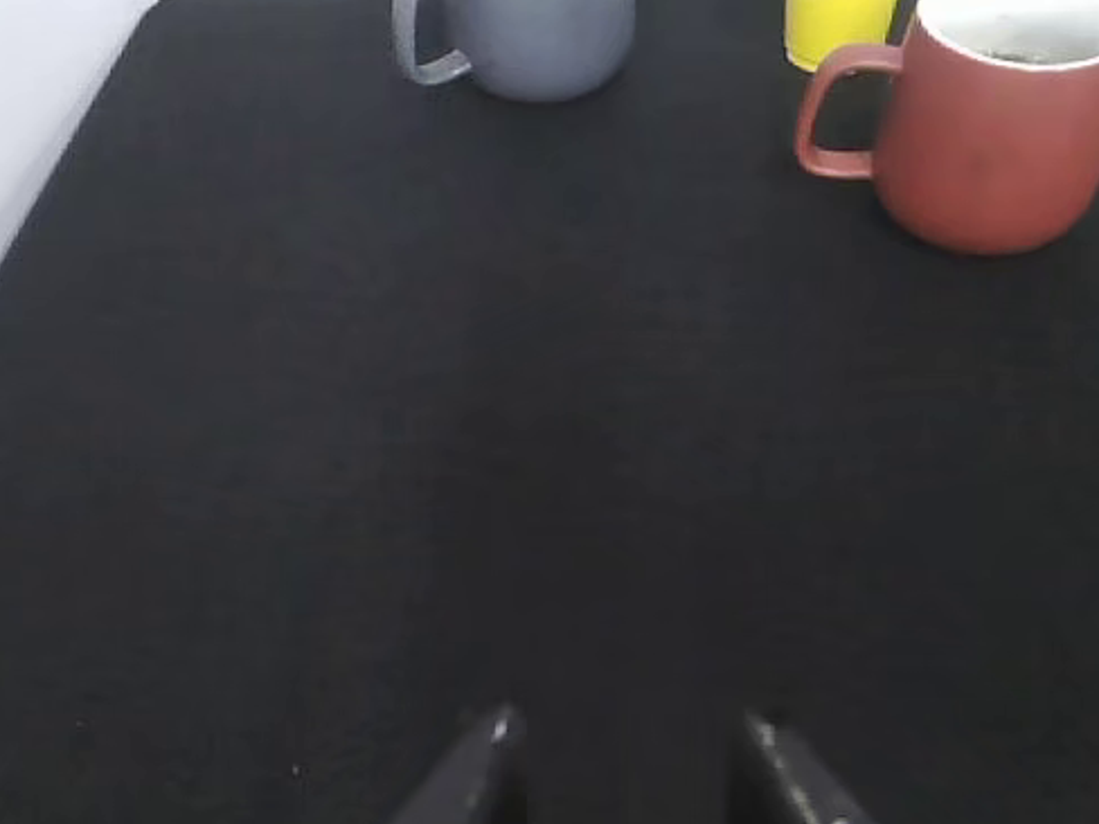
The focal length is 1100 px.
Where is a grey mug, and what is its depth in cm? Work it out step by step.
Pixel: (534, 34)
Endpoints: (397, 47), (629, 47)
Apparent size = 629 - 397 = 232 px
Real size ~ 11.0 cm
Depth = focal length * real size / apparent size = 1100 * 11.0 / 232 = 52.2 cm
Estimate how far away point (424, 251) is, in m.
0.448
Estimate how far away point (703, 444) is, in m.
0.375
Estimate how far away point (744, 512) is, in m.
0.355
